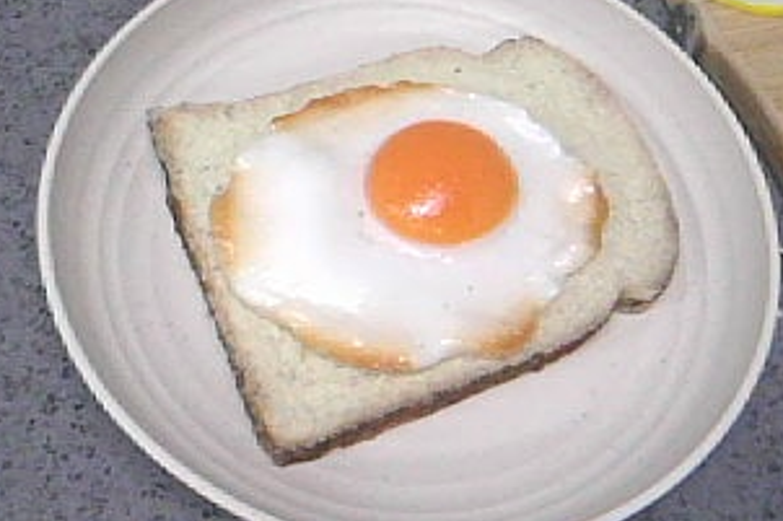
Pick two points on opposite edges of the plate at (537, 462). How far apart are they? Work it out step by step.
Real size ≈ 19.5 cm
Opposite edges: (41, 198), (776, 296)
Size in pixels = √((776 - 41)² + (296 - 198)²) = 742 px
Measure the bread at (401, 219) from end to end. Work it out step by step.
Real size ≈ 13.2 cm
Opposite edges: (205, 295), (636, 130)
Size in pixels = √((636 - 205)² + (295 - 130)²) = 462 px
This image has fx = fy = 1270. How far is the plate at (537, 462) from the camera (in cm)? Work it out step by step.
Distance = focal length · real size / size in pixels = 1270 · 19.5 / 742 = 33.4 cm
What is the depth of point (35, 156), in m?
0.369
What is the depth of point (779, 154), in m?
0.382
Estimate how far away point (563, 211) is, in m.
0.347
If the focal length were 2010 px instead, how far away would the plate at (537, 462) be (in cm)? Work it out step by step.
Distance = focal length · real size / size in pixels = 2010 · 19.5 / 742 = 52.8 cm
